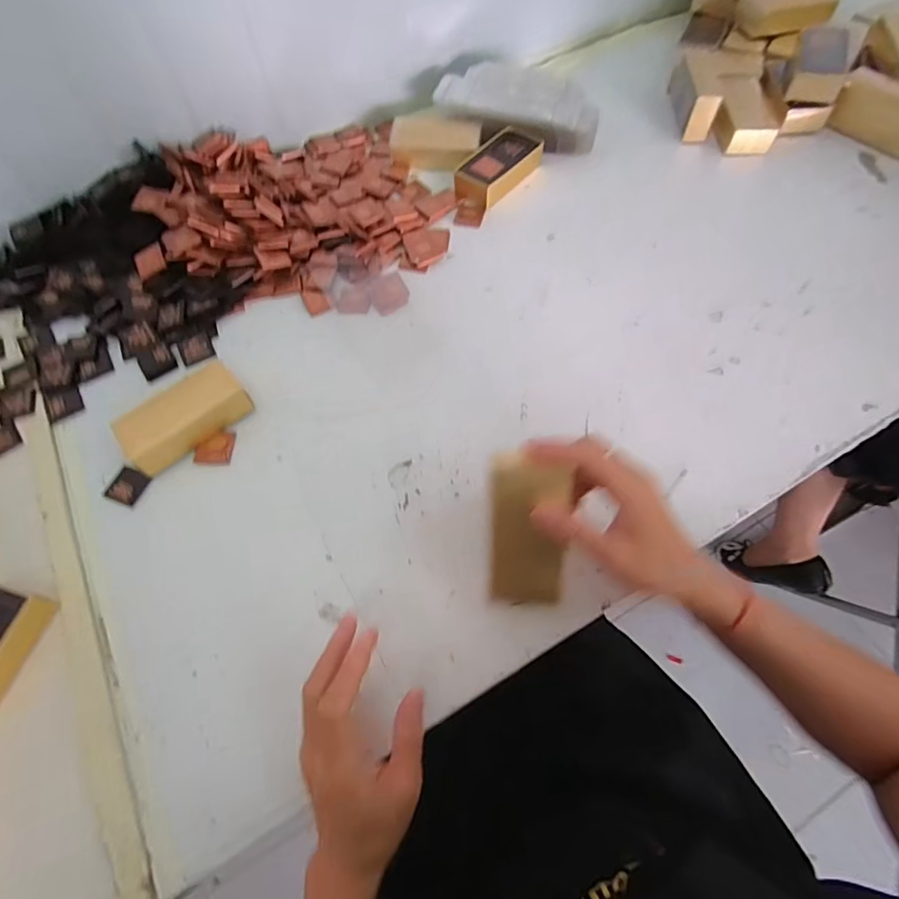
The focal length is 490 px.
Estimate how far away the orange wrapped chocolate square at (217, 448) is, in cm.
46.1
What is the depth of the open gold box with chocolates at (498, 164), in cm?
61.6
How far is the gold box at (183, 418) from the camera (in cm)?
46.6
